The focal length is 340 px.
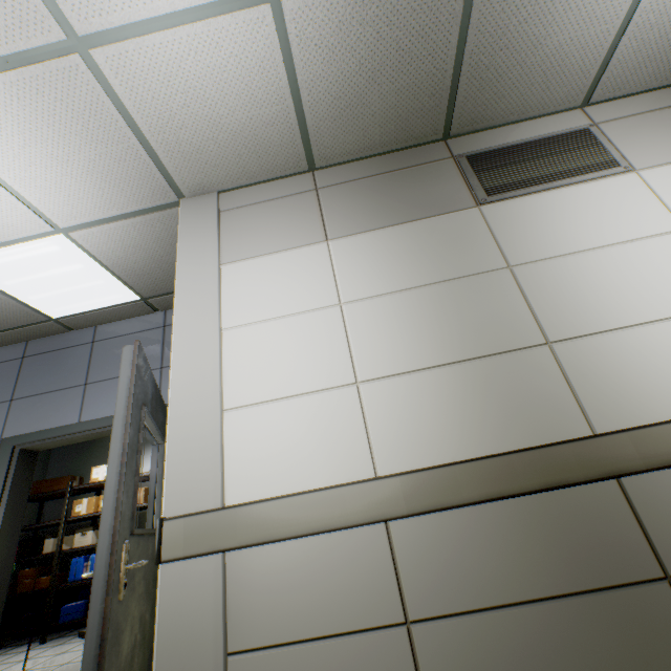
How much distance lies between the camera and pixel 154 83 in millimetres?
1864

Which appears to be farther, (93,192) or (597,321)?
(93,192)

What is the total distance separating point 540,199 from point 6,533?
16.4 feet

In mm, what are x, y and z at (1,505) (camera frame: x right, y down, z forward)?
(-2986, 1523, 3000)

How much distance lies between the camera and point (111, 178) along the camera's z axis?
7.55 ft

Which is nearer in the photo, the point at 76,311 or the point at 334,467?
the point at 334,467

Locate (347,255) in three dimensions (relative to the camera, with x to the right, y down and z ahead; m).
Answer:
(0.08, -0.51, 2.14)

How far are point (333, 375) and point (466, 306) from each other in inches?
32.8

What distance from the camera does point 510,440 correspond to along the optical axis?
1551mm

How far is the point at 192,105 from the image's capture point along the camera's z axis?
199 centimetres

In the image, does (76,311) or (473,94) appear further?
(76,311)

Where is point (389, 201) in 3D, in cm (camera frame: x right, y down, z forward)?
(37, -91, 229)

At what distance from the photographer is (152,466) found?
104 inches

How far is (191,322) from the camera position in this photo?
2.04 metres

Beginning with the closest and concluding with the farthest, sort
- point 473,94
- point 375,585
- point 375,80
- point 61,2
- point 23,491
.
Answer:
point 375,585 → point 61,2 → point 375,80 → point 473,94 → point 23,491

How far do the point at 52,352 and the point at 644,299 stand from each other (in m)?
5.10

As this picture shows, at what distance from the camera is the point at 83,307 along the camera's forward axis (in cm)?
344

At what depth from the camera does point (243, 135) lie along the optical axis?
220 cm

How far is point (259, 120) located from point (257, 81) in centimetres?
22

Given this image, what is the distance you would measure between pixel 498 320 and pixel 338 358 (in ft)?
2.93

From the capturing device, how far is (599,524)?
4.50ft

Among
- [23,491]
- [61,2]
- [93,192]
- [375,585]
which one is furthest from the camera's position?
[23,491]

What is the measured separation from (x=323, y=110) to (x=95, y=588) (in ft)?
9.01
